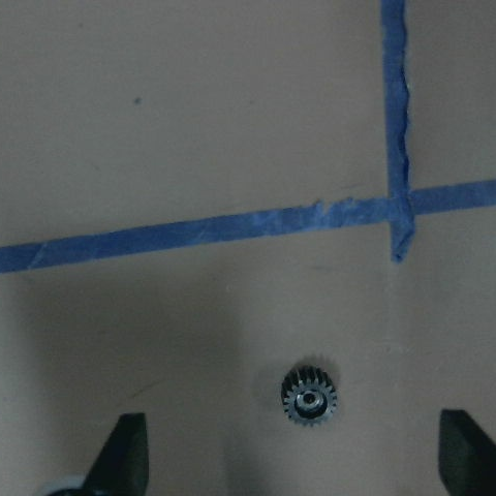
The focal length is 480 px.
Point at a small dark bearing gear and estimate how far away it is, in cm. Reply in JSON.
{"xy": [308, 390], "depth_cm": 18.9}
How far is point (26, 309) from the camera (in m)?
0.184
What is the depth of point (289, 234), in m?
0.181
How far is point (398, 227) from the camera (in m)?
0.182
